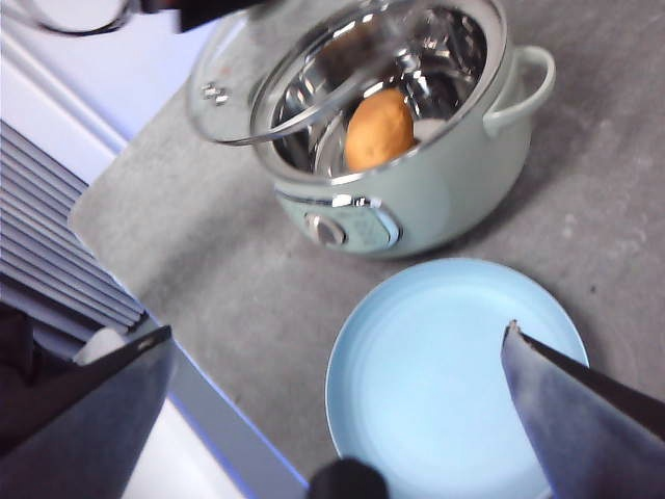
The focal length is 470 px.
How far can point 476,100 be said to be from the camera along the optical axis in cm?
33.6

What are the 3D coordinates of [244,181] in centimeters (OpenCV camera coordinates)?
(-13.1, -9.1, 63.7)

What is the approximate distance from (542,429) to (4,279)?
5.317 feet

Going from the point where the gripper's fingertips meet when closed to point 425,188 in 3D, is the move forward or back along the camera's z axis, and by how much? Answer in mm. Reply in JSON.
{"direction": "forward", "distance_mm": 227}

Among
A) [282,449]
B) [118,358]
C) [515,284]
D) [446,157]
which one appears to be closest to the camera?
[118,358]

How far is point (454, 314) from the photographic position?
400 mm

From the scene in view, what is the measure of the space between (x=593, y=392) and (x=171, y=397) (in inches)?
19.45

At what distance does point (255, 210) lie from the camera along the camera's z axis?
596 millimetres

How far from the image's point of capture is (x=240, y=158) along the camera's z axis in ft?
2.19

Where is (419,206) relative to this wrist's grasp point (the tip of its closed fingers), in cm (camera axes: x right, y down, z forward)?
(6.3, -5.9, 24.0)

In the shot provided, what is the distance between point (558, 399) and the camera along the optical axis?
0.10 metres

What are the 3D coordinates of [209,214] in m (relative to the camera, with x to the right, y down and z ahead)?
(-0.177, -0.045, 0.632)

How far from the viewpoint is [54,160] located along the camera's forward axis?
1364mm

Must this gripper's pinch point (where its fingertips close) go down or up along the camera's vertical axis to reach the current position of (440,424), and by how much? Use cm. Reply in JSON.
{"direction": "down", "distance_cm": 10.9}

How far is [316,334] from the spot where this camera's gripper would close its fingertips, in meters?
0.33

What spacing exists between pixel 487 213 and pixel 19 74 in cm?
133.4

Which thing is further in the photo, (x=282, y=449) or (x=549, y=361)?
(x=282, y=449)

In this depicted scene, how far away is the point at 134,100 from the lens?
1444 mm

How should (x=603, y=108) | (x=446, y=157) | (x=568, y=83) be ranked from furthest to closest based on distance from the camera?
(x=568, y=83), (x=603, y=108), (x=446, y=157)

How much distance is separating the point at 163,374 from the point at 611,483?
0.10 meters

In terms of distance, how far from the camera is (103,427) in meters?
0.10

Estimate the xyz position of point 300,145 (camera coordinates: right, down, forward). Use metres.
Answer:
(-0.039, -0.099, 0.451)

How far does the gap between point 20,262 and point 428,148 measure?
1455 mm

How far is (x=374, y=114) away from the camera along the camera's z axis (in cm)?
42.1

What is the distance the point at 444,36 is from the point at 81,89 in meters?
1.25

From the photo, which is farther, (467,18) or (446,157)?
(467,18)

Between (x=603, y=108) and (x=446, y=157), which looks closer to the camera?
(x=446, y=157)
